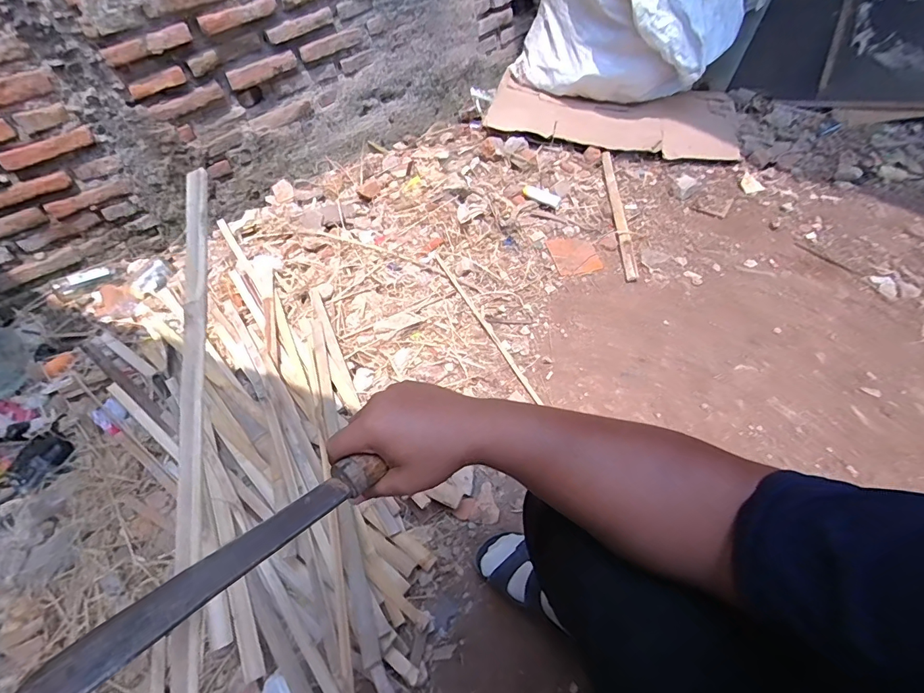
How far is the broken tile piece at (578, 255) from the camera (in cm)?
126.1
